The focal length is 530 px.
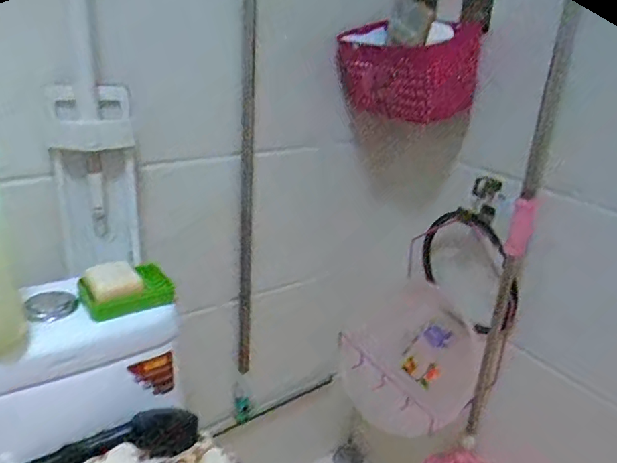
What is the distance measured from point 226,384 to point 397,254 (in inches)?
18.51

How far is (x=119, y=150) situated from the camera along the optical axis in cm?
78.8

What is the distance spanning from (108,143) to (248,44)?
0.30 metres

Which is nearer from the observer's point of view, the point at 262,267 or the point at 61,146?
the point at 61,146

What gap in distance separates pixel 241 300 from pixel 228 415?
0.28 m

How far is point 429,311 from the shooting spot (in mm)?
1050

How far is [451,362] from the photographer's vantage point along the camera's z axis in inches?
41.62

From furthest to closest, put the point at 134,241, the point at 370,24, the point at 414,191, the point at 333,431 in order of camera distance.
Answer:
the point at 333,431 > the point at 414,191 > the point at 370,24 > the point at 134,241

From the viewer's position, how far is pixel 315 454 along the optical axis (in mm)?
1405

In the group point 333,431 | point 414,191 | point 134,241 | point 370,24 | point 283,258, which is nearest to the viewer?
point 134,241

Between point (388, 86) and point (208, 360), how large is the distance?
683mm

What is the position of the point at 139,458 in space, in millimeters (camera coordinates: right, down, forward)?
(-216, 289, 671)

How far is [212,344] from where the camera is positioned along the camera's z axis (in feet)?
3.74

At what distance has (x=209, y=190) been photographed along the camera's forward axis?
3.387ft

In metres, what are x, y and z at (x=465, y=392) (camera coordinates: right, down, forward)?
(0.315, 0.323, 1.055)

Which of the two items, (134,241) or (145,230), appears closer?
(134,241)

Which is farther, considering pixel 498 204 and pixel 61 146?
pixel 498 204

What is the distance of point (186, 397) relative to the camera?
1.16m

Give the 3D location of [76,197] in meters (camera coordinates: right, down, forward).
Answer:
(-0.349, -0.050, 0.795)

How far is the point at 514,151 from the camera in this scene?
85.1cm

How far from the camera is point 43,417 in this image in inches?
26.60

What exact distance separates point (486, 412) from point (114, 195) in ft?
2.61

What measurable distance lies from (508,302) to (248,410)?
610mm
